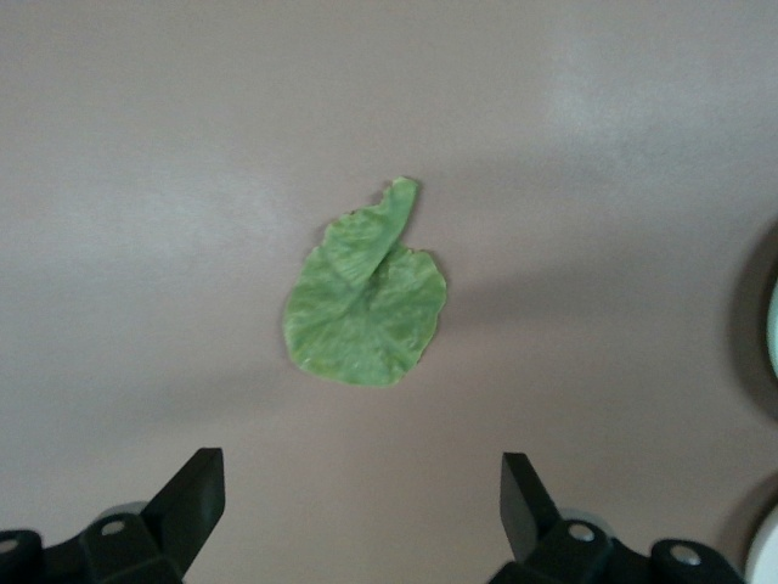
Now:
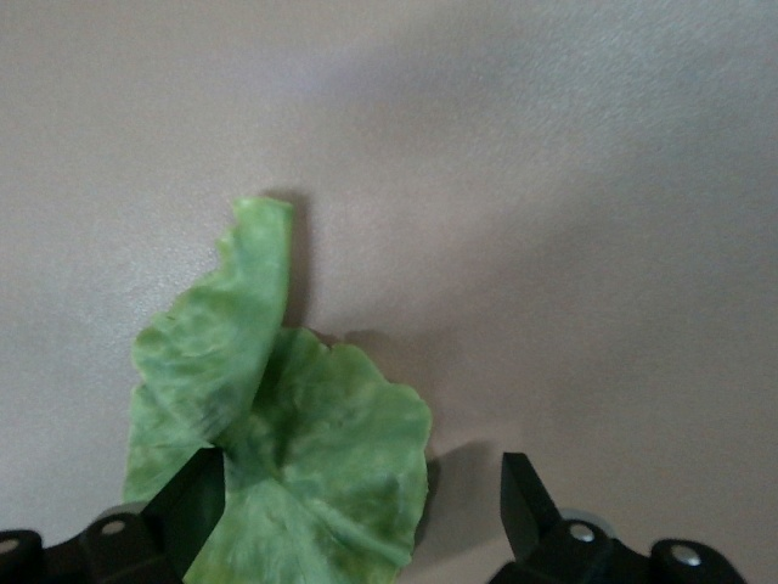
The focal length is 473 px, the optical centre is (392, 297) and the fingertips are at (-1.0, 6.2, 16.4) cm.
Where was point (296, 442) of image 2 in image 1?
[381, 293]
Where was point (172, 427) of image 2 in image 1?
[325, 270]
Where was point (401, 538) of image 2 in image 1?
[415, 353]
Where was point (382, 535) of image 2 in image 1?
[405, 350]
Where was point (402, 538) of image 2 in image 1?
[415, 353]
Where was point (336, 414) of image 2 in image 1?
[405, 283]
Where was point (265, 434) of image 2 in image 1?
[368, 286]
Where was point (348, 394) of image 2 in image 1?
[415, 274]
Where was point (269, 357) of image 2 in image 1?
[389, 248]
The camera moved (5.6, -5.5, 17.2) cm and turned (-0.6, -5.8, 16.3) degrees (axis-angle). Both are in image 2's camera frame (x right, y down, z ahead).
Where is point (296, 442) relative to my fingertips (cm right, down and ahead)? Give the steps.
Match in image 1: (381, 293)
Lens distortion: small
Corrected for the turn = (381, 293) rotated by (0.6, 5.8, -16.3) degrees = (427, 285)
Shift in y = 285 − 442 = -157 px
Pixels from centre = 285 − 297 = -12 px
Depth = (focal length × move down − pixels from centre × move ahead) / shift = (473 × (-5.5) − (-12) × 17.2) / (-157) = (-2601.5 − (-206.4)) / (-157) = -2395.1 / (-157) = 15.3 cm
Right of the camera = (x − centre x) × depth / focal length = (296 − 392) × 15.3 / 473 = -3.1 cm
Down from the camera = (y − centre y) × depth / focal length = (442 − 297) × 15.3 / 473 = 4.7 cm
From the fingertips = (right, down, depth) − fingertips = (-3.1, 4.7, 15.3) − (-1.0, 6.2, 16.4) = (-2.1, -1.5, -1.1) cm
If I closed now, would that point be between the fingertips? maybe
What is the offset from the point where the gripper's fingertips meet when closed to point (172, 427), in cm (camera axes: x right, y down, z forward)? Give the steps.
Match in image 1: (325, 270)
Lens distortion: small
Corrected for the turn = (325, 270) rotated by (0.6, 5.8, -16.3) degrees = (367, 278)
Shift in x = 367 − 172 = 195 px
Pixels from centre = 367 − 392 = -25 px
Depth = (focal length × move right − pixels from centre × move ahead) / shift = (473 × 5.6 − (-25) × 17.2) / 195 = (2648.8 − (-430)) / 195 = 3078.8 / 195 = 15.8 cm
Right of the camera = (x − centre x) × depth / focal length = (172 − 392) × 15.8 / 473 = -7.3 cm
Down from the camera = (y − centre y) × depth / focal length = (427 − 297) × 15.8 / 473 = 4.3 cm
From the fingertips = (right, down, depth) − fingertips = (-7.3, 4.3, 15.8) − (-1.0, 6.2, 16.4) = (-6.3, -1.9, -0.6) cm
If I closed now, would that point be between the fingertips? no
